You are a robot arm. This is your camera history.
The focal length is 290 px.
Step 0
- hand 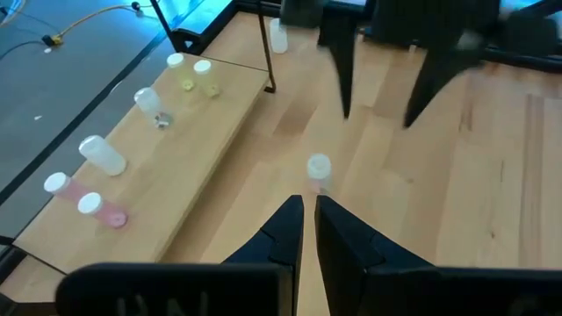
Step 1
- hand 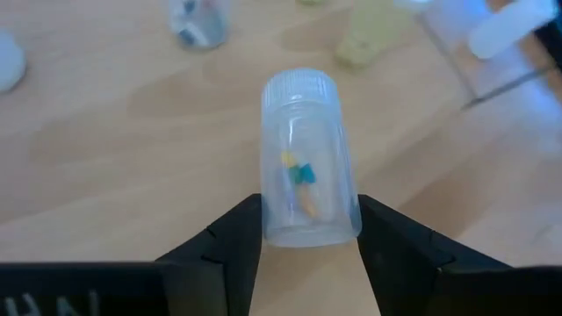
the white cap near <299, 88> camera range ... 10.8 cm
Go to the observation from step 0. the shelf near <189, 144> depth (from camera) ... 43.7 cm
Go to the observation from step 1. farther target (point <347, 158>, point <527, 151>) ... point <527, 151>
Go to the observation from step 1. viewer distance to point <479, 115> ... 27.1 cm
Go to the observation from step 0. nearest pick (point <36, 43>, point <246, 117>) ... point <246, 117>
